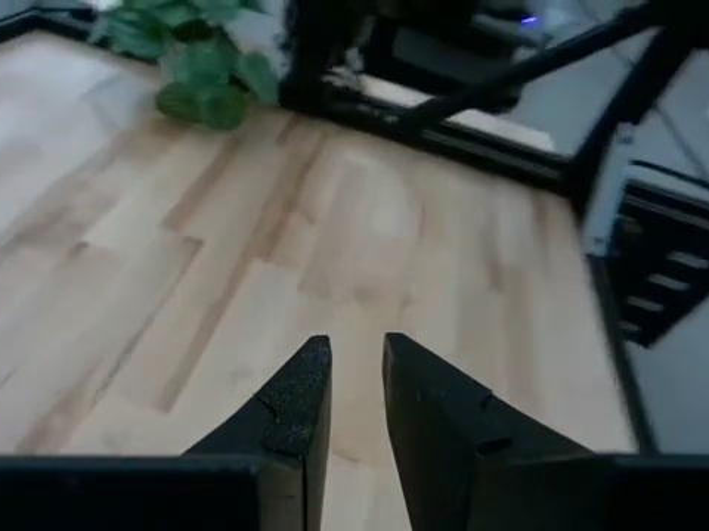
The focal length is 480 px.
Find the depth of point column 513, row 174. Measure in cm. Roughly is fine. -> 62
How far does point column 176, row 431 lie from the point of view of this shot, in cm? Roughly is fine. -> 28
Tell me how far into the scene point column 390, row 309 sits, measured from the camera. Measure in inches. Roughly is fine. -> 16
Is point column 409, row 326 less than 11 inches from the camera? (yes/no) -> No
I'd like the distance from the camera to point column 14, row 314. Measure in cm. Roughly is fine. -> 30
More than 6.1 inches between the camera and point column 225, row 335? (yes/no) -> Yes
